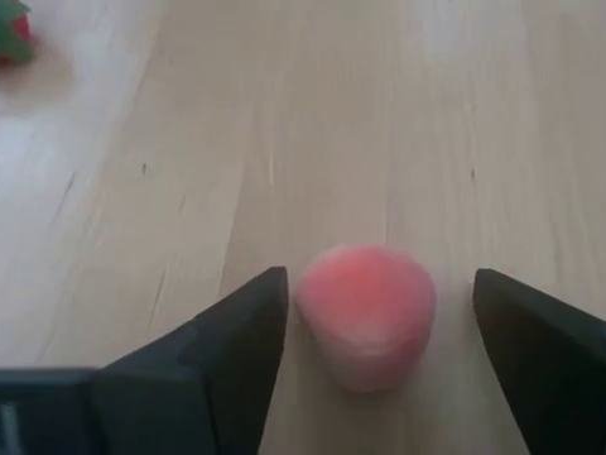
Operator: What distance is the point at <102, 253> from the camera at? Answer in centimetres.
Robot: 13.0 cm.
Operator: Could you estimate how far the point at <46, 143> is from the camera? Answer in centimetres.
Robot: 15.1 cm.
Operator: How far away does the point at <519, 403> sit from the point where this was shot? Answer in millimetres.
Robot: 78 mm.
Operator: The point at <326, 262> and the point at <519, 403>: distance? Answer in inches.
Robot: 2.0 in.
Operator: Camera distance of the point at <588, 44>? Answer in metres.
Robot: 0.138 m.
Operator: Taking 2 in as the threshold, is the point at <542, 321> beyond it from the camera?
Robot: Yep.
